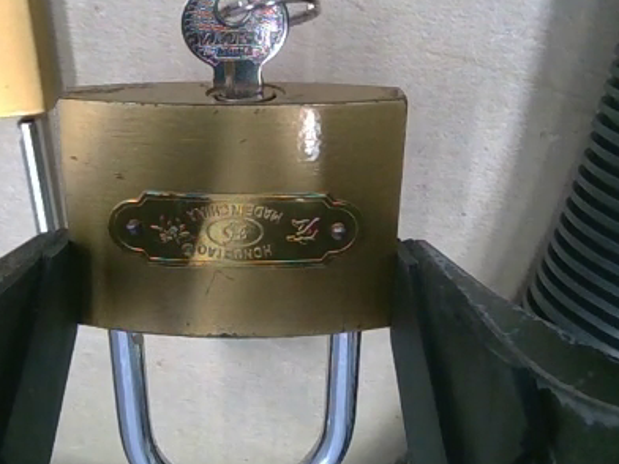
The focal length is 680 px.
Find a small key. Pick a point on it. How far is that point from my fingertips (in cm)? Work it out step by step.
Where the fingertips would meet: at (237, 250), depth ≈ 14.8 cm
Small key: at (231, 46), depth ≈ 13.3 cm
Ahead = object depth - fingertip depth = 13.3 - 14.8 = -1.5 cm
Right of the fingertips ≈ 0.0 cm
Down from the fingertips ≈ -4.2 cm
Total distance = √(ahead² + right² + down²) = √((-1.5)² + 0.0² + (-4.2)²) = 4.5 cm
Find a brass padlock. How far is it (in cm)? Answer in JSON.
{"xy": [231, 174], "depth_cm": 12.7}
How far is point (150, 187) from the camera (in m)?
0.129
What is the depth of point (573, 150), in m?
0.188
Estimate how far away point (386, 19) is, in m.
0.183
